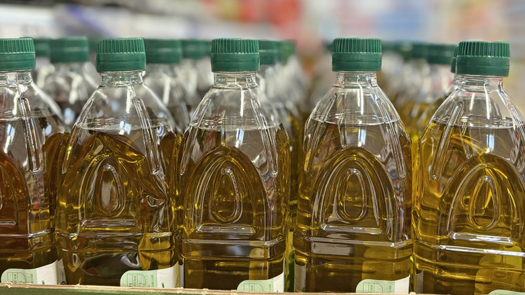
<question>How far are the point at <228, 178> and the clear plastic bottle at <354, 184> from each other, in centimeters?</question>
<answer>8.7 centimeters</answer>
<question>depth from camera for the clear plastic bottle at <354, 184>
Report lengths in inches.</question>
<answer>22.2 inches</answer>
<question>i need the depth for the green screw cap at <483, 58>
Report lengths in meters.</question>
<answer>0.527 meters</answer>
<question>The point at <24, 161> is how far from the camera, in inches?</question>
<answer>22.5 inches</answer>
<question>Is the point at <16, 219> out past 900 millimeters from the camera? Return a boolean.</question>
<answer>False</answer>
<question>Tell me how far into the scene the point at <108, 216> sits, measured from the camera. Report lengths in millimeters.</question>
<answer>569 millimeters</answer>
